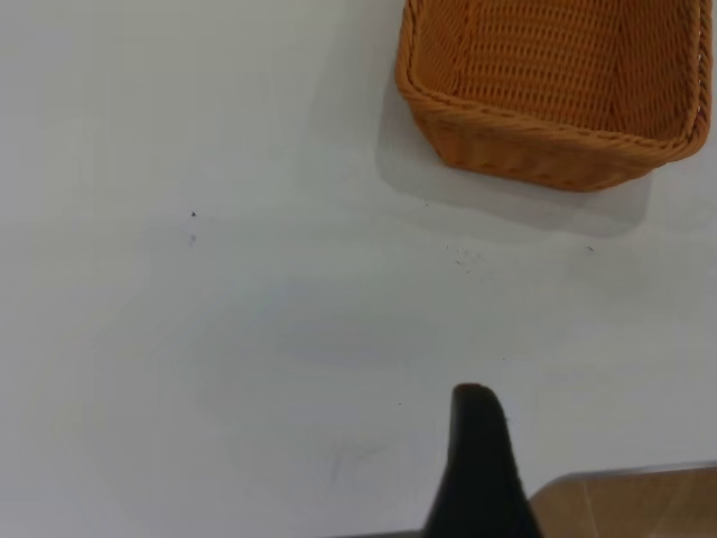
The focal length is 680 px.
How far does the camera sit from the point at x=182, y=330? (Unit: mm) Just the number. 457
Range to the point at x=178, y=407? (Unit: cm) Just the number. 43.2
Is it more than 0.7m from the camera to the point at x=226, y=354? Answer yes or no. No.
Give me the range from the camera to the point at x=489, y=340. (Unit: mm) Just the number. 454
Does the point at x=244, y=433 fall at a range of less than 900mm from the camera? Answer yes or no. Yes.
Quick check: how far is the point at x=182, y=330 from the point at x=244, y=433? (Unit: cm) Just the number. 8.4
